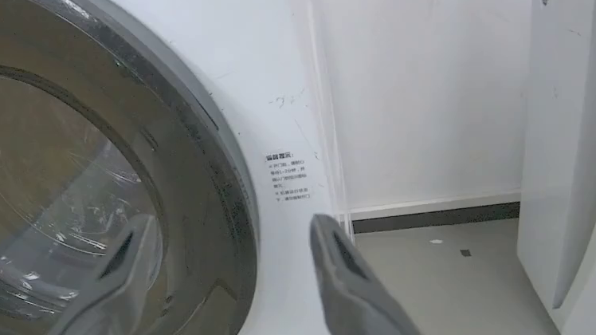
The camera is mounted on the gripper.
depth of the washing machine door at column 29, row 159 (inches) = 15.7
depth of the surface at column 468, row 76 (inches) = 31.4
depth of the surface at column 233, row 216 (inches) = 12.1
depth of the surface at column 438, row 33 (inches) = 30.2
